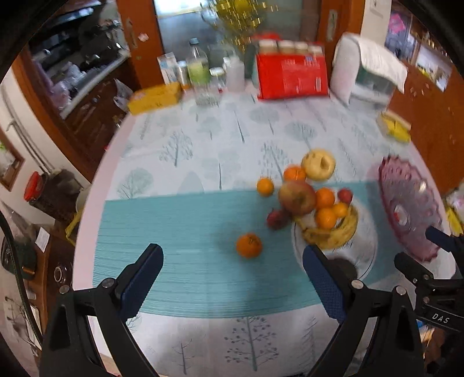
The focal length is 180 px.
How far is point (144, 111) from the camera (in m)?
0.515
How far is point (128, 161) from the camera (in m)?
0.407
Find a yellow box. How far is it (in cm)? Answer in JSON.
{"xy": [160, 96], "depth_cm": 48.7}
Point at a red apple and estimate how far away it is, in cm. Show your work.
Location: (297, 195)
Edges: (297, 180), (297, 215)
Size in pixels = 215 - 180 = 35 px
Actual size: about 5.7 cm
Depth = focal length * actual size / size in pixels = 180 * 5.7 / 35 = 29.3 cm
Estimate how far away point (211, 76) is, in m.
0.528
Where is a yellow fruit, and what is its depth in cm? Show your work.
Location: (264, 186)
Edges: (265, 177), (265, 197)
Size in pixels = 197 - 177 = 20 px
Actual size: about 3.5 cm
Depth = focal length * actual size / size in pixels = 180 * 3.5 / 20 = 31.5 cm
